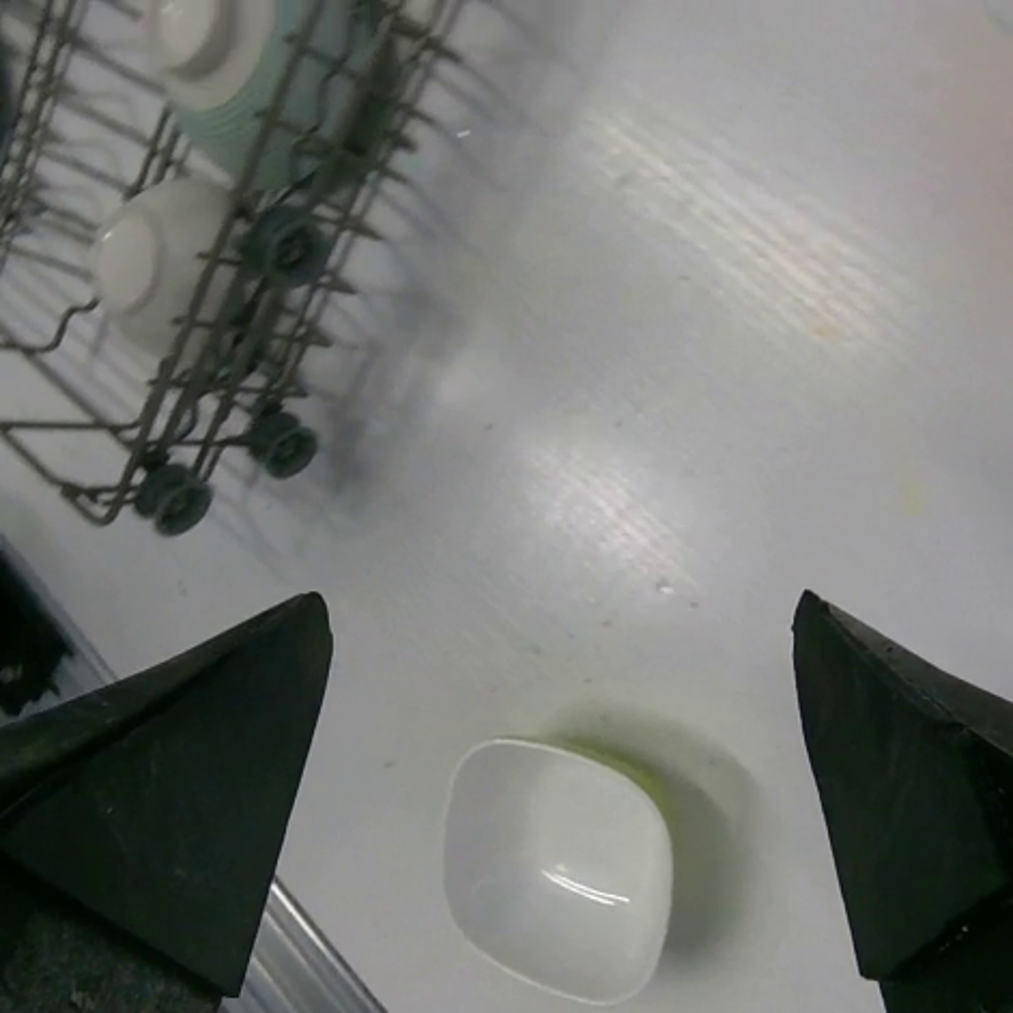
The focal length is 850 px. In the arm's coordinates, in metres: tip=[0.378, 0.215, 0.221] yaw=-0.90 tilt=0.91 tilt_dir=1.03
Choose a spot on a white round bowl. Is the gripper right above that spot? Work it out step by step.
White round bowl: pixel (558, 844)
Going straight down, the gripper lands at: (797, 539)
Offset right in the image ≈ -0.105 m
Offset up in the image ≈ -0.142 m
Image right, in the arm's axes = (cos(yaw), sin(yaw)) = (cos(-0.90), sin(-0.90)) = (0.622, -0.783)
Image up, in the arm's axes = (-sin(yaw), cos(yaw)) = (0.783, 0.622)
Move = offset right × image right + offset up × image up = -0.105 × (0.622, -0.783) + (-0.142) × (0.783, 0.622) = (-0.176, -0.006) m
New position = tip + move = (0.378, 0.215) + (-0.176, -0.006) = (0.202, 0.209) m
Distance to move = √((-0.176)² + (-0.006)²) = 0.176 m
Lined up (within 0.02 m)? 0.176 ≥ 0.02, so no
